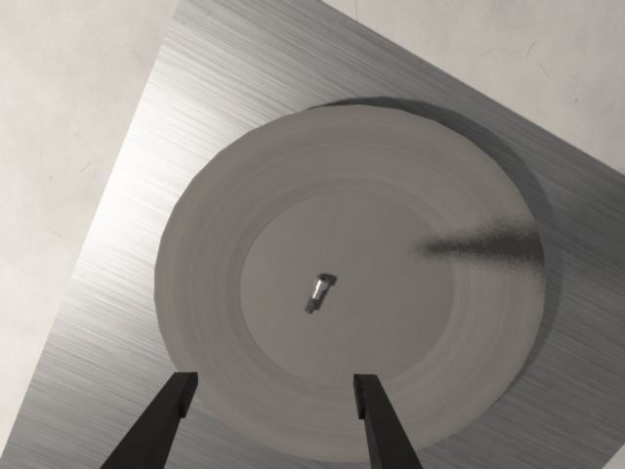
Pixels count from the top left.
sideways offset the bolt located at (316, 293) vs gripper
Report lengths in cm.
1.8 centimetres right, roughly.
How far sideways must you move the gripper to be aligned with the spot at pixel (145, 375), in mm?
For the spot at pixel (145, 375): 103 millimetres left.
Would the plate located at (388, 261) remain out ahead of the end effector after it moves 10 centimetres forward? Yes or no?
Yes.
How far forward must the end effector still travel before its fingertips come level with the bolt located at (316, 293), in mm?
The bolt located at (316, 293): 119 millimetres.
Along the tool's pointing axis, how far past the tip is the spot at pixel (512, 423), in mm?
Around 130 millimetres forward.
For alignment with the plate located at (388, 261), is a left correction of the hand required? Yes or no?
No.
